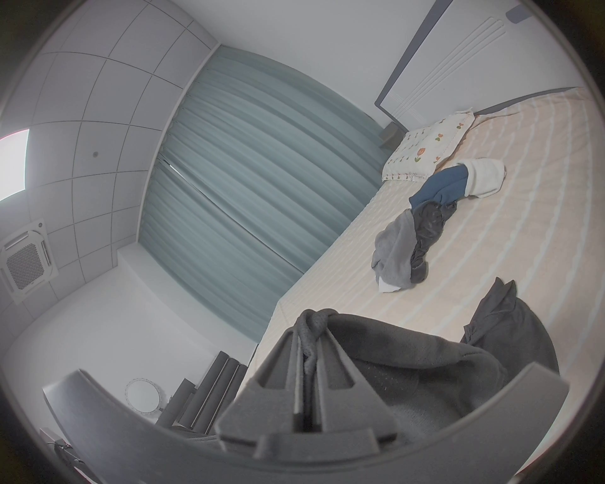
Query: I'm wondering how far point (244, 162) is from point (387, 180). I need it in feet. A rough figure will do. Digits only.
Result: 4
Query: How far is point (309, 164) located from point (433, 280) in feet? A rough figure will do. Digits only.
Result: 5
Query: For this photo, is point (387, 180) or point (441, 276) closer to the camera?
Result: point (441, 276)
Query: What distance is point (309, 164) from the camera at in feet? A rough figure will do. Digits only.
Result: 5
